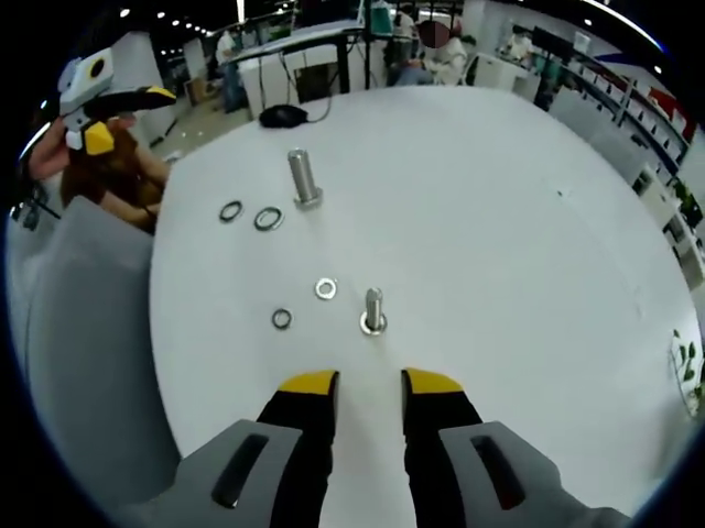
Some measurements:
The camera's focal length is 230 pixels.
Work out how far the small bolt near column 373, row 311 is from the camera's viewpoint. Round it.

15 centimetres

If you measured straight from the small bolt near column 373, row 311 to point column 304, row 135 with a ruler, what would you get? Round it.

33 centimetres

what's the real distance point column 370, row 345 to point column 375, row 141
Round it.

29 centimetres

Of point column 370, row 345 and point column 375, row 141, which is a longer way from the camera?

point column 375, row 141

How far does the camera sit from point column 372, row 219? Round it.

23 centimetres

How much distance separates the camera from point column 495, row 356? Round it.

16 centimetres

